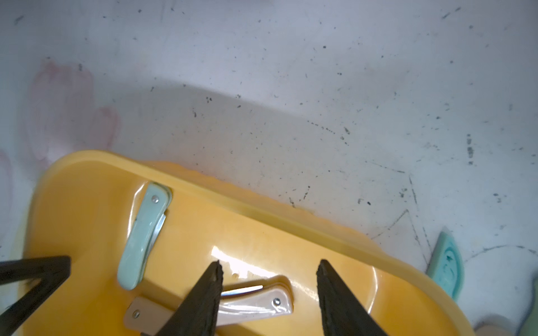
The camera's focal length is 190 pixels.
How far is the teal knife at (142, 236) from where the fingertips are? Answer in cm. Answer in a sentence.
The teal knife at (142, 236) lies roughly 12.5 centimetres from the fingertips.
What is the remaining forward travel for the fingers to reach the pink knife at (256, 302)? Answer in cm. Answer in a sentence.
In the gripper's forward direction, the gap from the tips to the pink knife at (256, 302) measures 2.6 centimetres.
